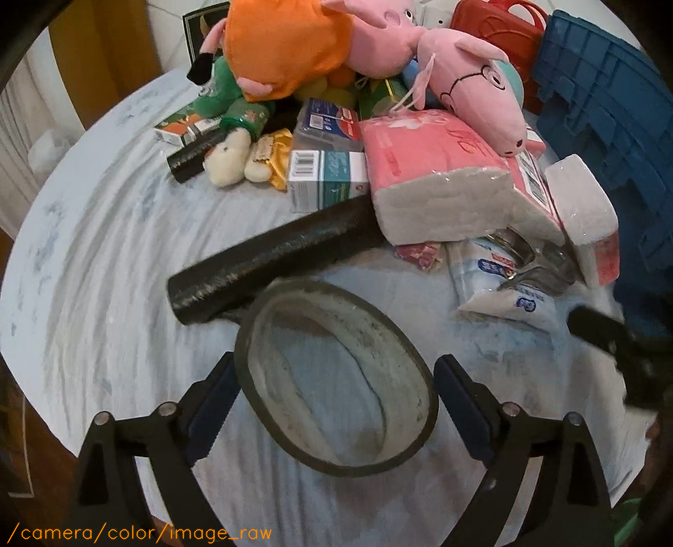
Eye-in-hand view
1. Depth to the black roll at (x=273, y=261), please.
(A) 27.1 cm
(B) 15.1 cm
B
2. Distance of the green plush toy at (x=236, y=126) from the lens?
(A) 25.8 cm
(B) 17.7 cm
B
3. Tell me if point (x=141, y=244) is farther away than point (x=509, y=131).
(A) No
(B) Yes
B
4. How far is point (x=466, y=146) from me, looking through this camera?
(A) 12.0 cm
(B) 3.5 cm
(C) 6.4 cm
A
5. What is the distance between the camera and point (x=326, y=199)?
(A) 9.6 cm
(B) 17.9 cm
B
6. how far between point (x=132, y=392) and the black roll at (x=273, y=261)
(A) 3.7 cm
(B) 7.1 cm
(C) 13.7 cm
C
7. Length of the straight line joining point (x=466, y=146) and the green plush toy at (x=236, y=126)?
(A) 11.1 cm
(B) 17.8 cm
B
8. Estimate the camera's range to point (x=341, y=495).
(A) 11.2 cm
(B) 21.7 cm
A
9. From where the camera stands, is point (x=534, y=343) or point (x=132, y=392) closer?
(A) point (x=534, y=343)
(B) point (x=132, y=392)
B
